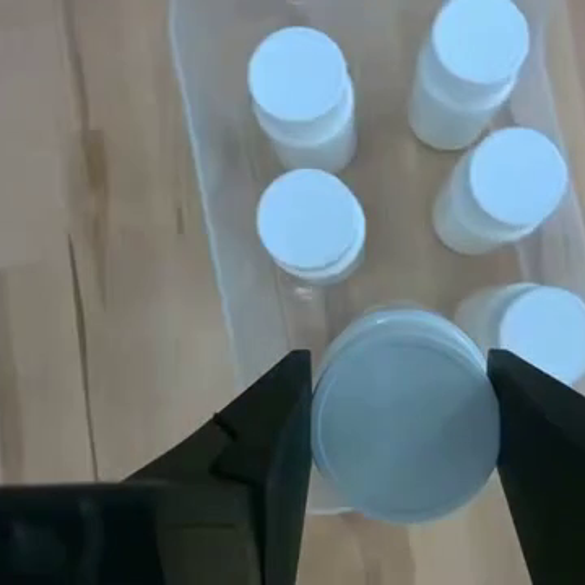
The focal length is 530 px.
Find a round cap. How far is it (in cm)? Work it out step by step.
Pixel: (296, 64)
Edges: (249, 73), (346, 73)
Size in pixels = 346 − 249 = 97 px
Physical size ≈ 3.5 cm
Distance from the camera = focal length × physical size / size in pixels = 530 × 3.5 / 97 = 19.1 cm
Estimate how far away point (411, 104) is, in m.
0.246
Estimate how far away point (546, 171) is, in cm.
19.0
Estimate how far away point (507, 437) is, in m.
0.093
